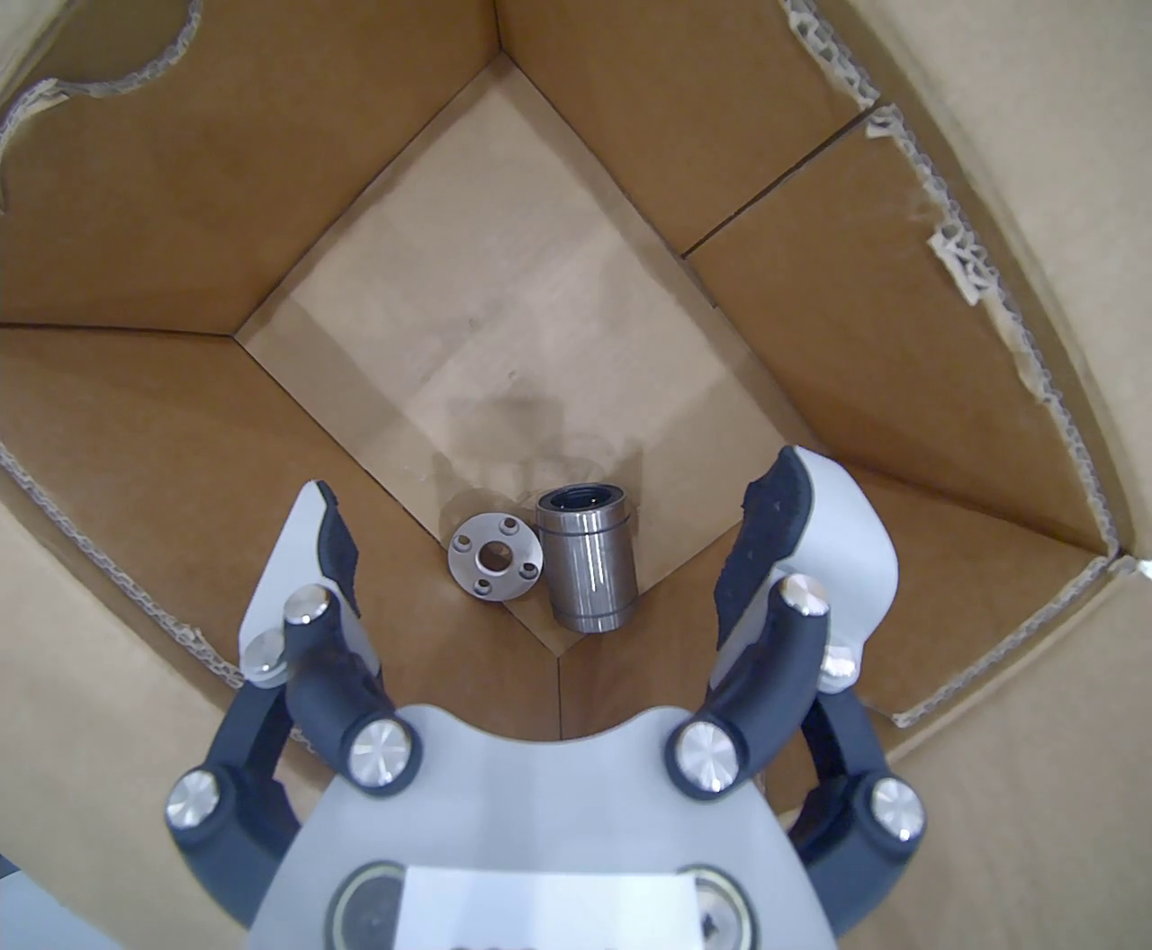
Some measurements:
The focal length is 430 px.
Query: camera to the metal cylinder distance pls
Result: approximately 21.8cm
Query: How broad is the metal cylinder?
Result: approximately 4.8cm
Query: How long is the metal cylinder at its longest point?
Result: approximately 8.2cm
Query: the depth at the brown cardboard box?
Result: approximately 24.5cm
